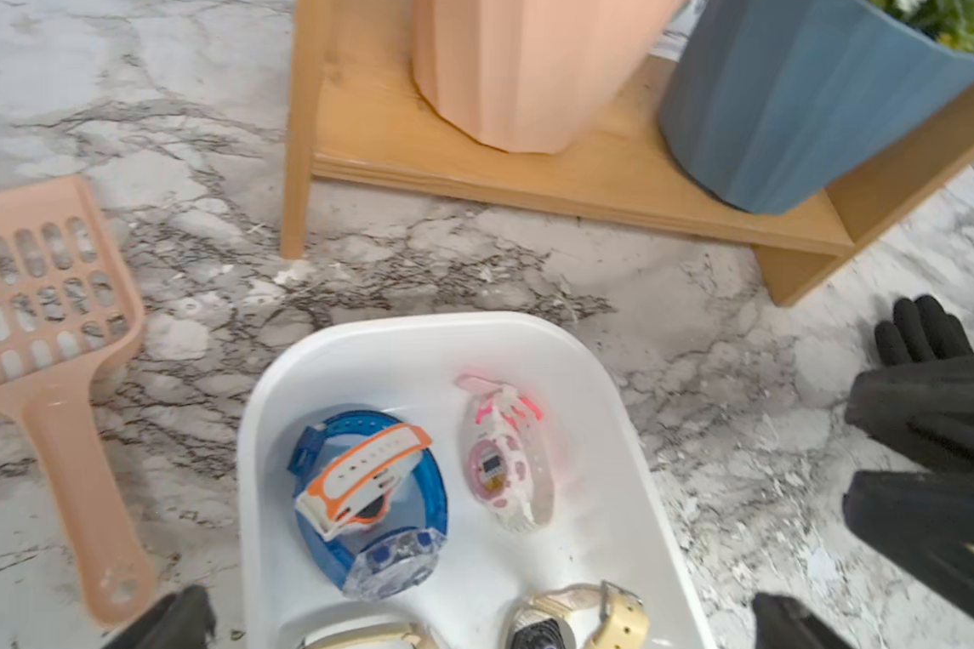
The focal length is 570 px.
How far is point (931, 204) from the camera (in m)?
0.598
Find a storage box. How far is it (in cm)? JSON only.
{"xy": [420, 325], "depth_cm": 25.0}
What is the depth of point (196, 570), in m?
0.235
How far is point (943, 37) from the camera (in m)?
0.254
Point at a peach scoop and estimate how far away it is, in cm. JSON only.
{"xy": [4, 325], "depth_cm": 25.8}
